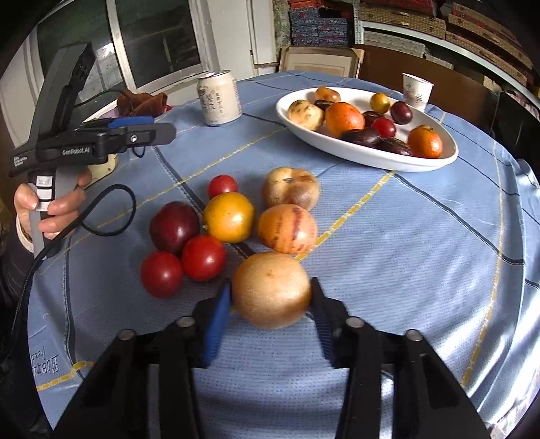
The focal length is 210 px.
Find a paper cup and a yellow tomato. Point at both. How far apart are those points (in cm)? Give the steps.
Paper cup: at (417, 89), depth: about 27.7 cm
Yellow tomato: at (229, 214), depth: about 13.4 cm
Gap in the image plane: about 43.8 cm
Depth gap = 27.7 - 13.4 = 14.3 cm
Distance = sqrt(gap in the image plane^2 + depth gap^2) = sqrt(43.8^2 + 14.3^2) = 46.1 cm
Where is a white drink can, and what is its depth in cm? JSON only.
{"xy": [216, 87], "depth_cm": 25.1}
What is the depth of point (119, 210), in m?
0.20
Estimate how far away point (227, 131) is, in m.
0.29
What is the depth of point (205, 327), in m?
0.08
